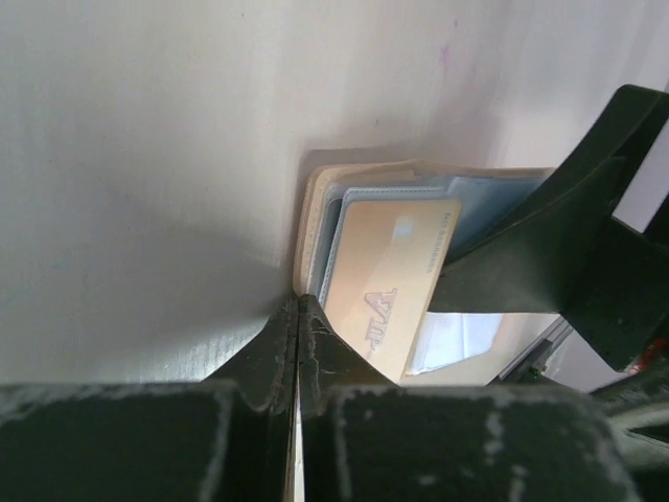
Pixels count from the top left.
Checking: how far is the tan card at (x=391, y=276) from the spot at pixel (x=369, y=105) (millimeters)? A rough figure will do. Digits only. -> 61
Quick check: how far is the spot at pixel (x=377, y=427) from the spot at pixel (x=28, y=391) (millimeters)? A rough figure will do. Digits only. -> 26
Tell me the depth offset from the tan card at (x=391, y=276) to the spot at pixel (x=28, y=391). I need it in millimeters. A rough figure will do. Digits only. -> -135
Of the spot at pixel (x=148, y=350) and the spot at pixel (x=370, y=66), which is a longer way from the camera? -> spot at pixel (x=370, y=66)
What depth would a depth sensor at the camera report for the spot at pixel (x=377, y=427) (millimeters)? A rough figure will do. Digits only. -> 32
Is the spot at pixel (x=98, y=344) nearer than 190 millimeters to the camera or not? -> yes
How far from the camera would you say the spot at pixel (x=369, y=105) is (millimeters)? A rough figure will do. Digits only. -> 149
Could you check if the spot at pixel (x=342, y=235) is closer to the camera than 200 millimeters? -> yes
